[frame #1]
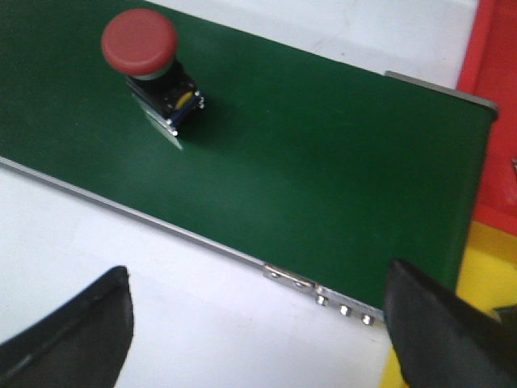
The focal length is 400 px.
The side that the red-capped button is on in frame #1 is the left.
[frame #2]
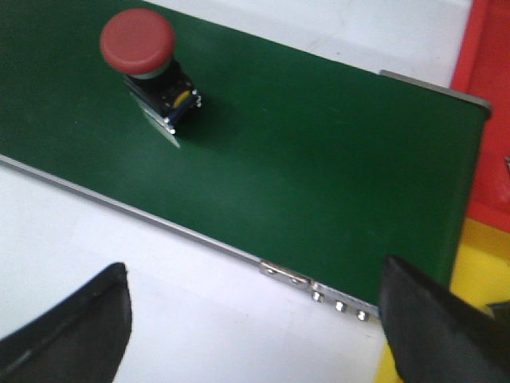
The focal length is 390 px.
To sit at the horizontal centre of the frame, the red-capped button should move right.
